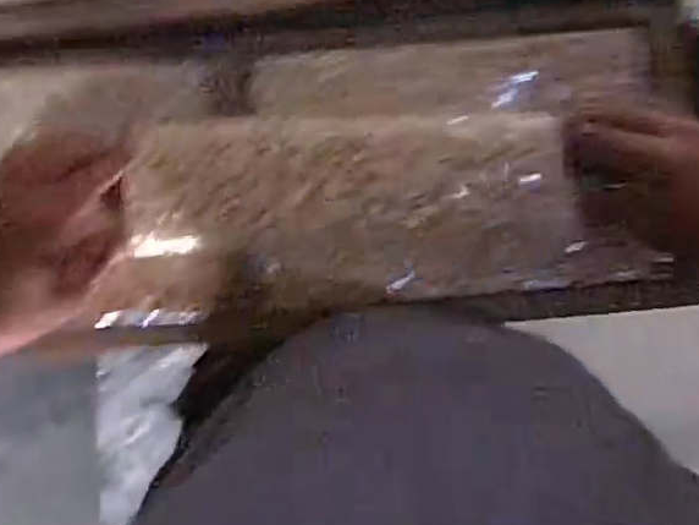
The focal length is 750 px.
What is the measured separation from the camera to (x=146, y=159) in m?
0.51

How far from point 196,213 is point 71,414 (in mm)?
1085

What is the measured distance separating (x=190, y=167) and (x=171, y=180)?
15 millimetres

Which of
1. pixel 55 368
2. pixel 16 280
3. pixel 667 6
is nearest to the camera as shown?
pixel 16 280

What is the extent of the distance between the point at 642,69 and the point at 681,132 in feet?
0.26

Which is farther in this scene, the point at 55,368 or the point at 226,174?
the point at 55,368

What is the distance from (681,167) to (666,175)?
0.40 inches

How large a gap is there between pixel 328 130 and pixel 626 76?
0.733 feet

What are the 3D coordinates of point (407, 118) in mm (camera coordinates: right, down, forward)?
(39, -98, 501)

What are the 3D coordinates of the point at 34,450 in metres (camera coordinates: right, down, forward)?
(-0.569, 0.338, 1.385)

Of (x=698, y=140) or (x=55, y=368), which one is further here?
(x=55, y=368)

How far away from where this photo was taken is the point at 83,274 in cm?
48.9

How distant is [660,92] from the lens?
52.9cm

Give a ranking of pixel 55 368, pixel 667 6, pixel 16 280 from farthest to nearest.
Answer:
pixel 55 368 > pixel 667 6 > pixel 16 280

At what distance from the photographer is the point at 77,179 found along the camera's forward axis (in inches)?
19.38

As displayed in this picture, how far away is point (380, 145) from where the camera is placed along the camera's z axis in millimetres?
503

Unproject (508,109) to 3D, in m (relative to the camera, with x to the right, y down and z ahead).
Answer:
(0.107, -0.102, 0.493)

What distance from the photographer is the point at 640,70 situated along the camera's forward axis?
1.745 ft

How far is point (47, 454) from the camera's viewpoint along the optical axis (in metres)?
1.41

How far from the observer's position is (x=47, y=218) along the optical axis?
0.48m

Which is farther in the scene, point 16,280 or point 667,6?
point 667,6

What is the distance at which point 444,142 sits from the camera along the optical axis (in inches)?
19.81

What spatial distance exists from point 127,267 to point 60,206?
0.06m
